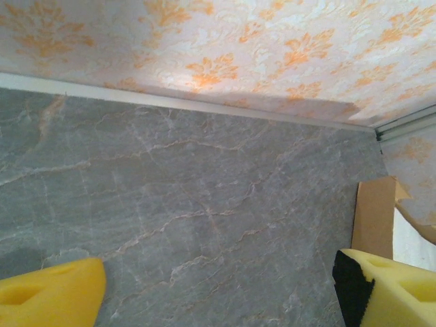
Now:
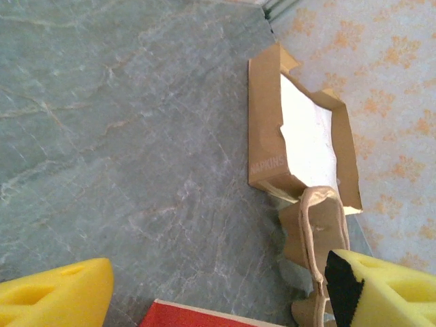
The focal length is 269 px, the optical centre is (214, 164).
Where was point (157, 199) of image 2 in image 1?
[266, 307]
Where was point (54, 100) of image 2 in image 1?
[214, 207]
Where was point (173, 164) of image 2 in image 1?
[283, 276]
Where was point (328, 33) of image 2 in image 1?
out of view
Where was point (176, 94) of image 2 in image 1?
[296, 210]
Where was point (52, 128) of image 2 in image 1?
[209, 229]
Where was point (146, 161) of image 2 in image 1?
[265, 269]
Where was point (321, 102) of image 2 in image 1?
[428, 236]
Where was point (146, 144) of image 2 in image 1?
[267, 253]
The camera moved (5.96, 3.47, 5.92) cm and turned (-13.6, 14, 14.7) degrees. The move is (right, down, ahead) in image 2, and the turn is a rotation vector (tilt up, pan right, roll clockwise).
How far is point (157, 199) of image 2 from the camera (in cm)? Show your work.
Match in image 1: (266, 307)
Lens distortion: small
Corrected for the turn = (266, 307) rotated by (13.6, -14, -14.7) degrees = (222, 223)
Disparity in x = 222 − 157 = 65 px
Pixels from centre = 222 − 214 = 8 px
Depth = (focal length × move right − pixels from centre × move ahead) ÷ disparity = (269 × 5.96 − 8 × 5.92) ÷ 65 = (1603.24 − 47.36) ÷ 65 = 1555.88 ÷ 65 = 23.9 cm
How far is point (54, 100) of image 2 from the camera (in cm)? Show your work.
Match in image 1: (214, 207)
Lens distortion: small
Corrected for the turn = (214, 207) rotated by (13.6, -14, -14.7) degrees = (151, 151)
Disparity in x = 151 − 54 = 97 px
Pixels from centre = 151 − 214 = -63 px
Depth = (focal length × move right − pixels from centre × move ahead) ÷ disparity = (269 × 5.96 − (-63) × 5.92) ÷ 97 = (1603.24 − (-372.96)) ÷ 97 = 1976.2 ÷ 97 = 20.4 cm
